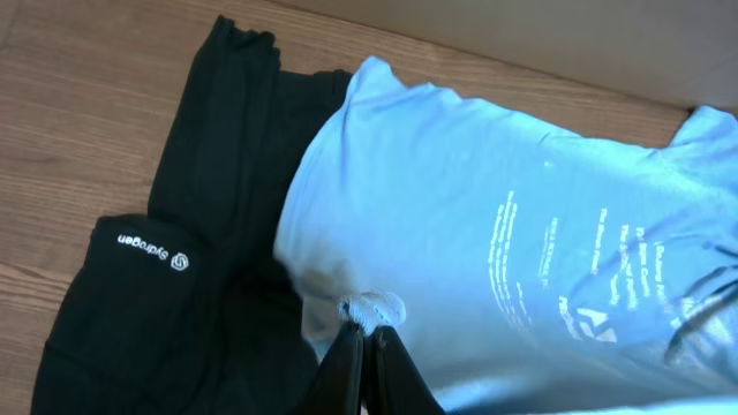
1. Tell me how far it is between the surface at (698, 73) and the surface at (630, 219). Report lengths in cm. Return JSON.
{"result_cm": 18.1}
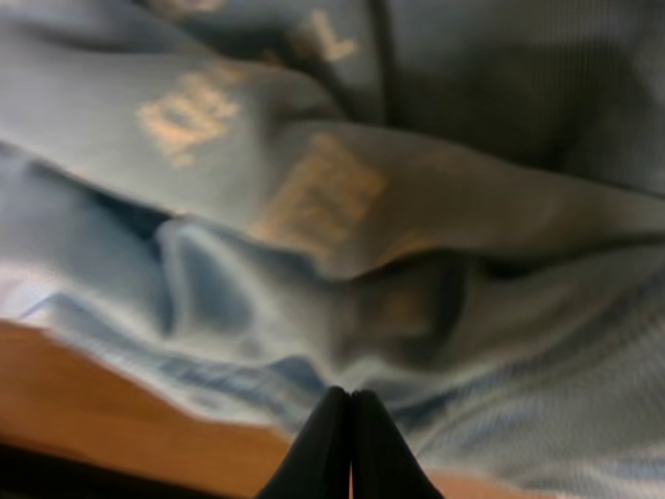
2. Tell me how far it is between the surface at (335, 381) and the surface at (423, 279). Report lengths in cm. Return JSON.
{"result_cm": 4.4}
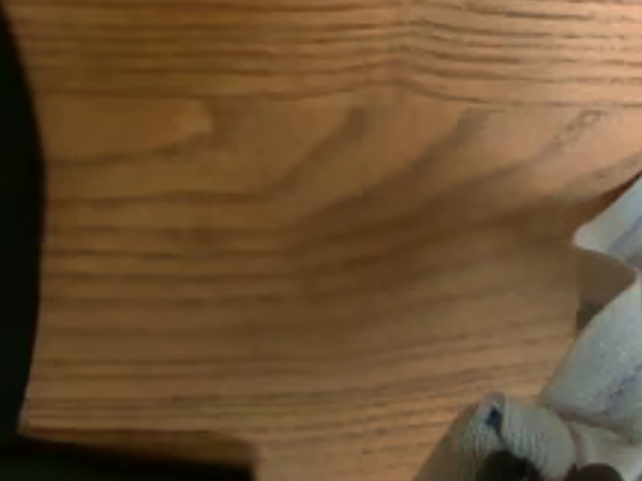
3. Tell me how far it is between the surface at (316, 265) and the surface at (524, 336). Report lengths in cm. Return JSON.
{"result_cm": 6.1}
